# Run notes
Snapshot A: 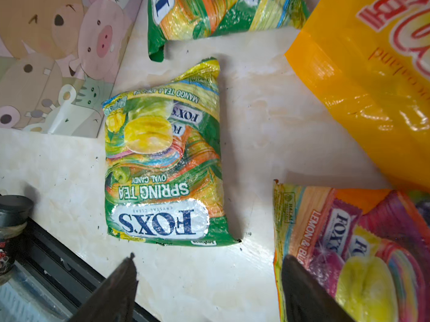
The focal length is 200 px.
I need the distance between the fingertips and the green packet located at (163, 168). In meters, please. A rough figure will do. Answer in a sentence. The gap is 0.09 m.
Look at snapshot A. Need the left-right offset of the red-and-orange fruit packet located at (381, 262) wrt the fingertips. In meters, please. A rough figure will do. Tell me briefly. 0.10 m to the right.
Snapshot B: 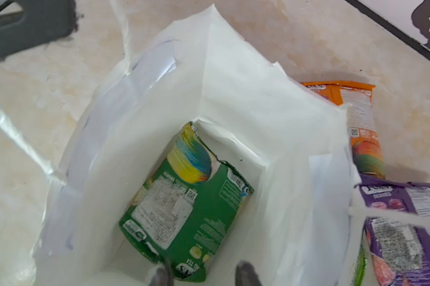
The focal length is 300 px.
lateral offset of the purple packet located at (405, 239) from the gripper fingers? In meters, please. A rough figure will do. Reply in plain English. 0.26 m to the right to line up with the purple packet located at (405, 239).
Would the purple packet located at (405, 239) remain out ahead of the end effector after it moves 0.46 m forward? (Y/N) N.
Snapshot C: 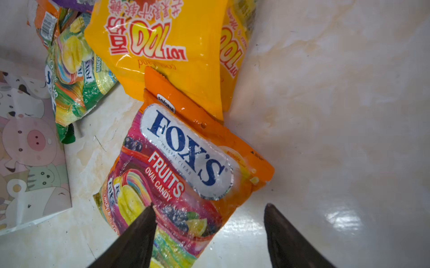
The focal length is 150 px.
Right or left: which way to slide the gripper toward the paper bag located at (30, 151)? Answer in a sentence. For the paper bag located at (30, 151), it's left.
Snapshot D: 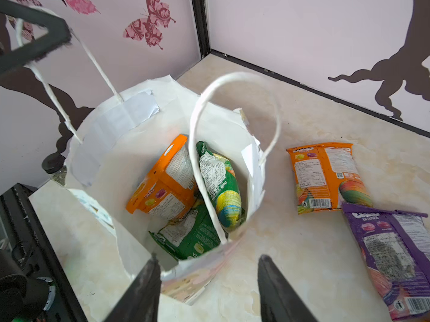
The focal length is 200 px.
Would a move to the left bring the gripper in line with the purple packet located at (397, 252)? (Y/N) N.
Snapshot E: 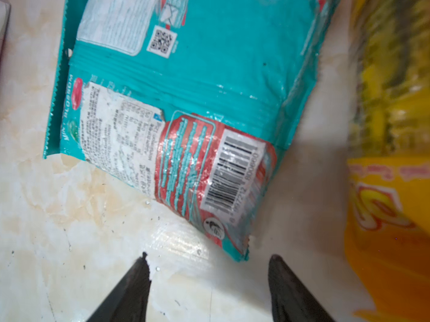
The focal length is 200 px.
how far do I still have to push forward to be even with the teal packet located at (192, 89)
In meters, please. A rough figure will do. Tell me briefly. Around 0.03 m forward.
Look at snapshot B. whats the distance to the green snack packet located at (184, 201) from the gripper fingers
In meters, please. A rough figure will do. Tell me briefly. approx 0.28 m
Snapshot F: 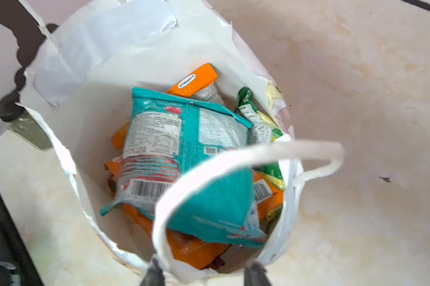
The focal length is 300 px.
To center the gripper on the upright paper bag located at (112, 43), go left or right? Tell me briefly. Hmm, left.
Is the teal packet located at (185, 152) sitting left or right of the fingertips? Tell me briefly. Going by the photo, left.
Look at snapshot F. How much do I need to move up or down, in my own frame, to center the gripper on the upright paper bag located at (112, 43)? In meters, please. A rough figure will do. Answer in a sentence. Shift 0.01 m up to line up.
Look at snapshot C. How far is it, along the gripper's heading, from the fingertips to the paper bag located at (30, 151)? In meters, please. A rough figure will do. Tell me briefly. 0.11 m forward.
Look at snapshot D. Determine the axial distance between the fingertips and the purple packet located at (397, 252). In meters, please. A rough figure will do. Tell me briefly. Around 0.14 m to go.
